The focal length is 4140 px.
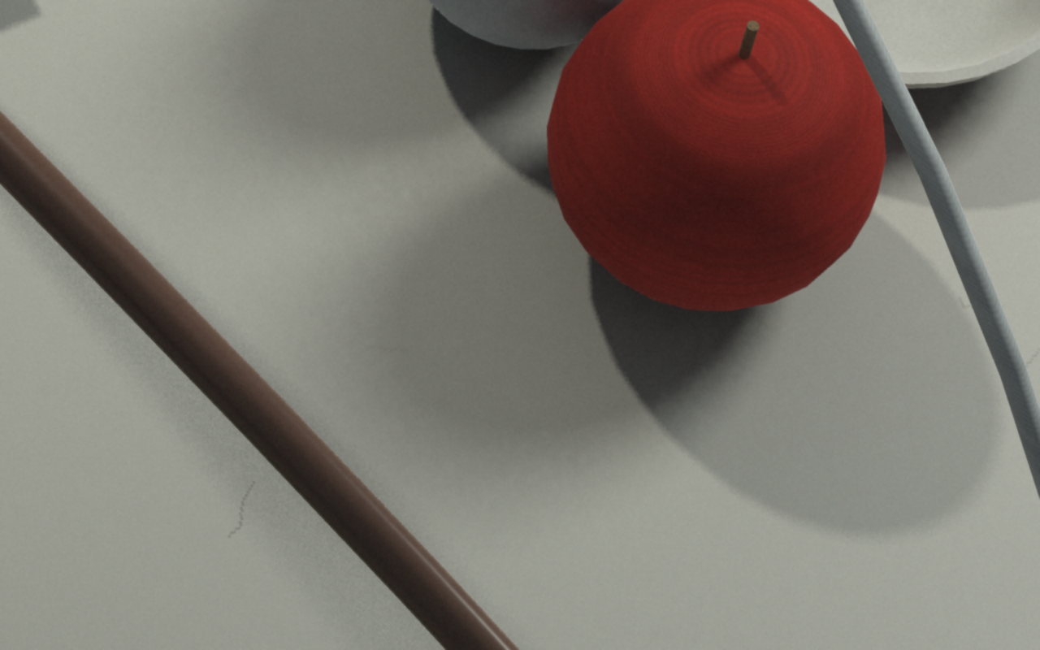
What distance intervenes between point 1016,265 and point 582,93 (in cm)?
11.5

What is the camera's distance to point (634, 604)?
2.789ft

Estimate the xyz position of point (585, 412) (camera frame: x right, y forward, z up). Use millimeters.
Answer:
(14, 872, -18)

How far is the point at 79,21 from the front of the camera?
90.6cm

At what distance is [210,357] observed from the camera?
2.034 feet

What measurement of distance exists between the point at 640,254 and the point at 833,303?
0.06m

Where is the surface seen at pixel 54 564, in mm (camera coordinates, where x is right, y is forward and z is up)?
(-94, 837, -48)

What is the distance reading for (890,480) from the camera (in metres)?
0.87

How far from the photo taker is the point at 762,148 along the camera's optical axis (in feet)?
2.75

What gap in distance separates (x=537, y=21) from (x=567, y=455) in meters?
0.09

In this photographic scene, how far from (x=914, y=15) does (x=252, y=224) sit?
0.16 metres

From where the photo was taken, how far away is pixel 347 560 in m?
0.85

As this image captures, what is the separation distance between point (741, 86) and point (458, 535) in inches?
4.30

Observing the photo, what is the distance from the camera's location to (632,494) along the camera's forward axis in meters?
0.86

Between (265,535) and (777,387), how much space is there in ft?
0.38

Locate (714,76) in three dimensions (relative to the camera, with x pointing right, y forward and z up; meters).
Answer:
(0.040, 0.841, 0.050)

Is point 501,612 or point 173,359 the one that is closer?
point 173,359

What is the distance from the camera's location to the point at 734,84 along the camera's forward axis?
841 millimetres

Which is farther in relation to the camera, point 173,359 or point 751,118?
point 751,118

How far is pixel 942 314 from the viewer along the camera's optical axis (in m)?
0.90
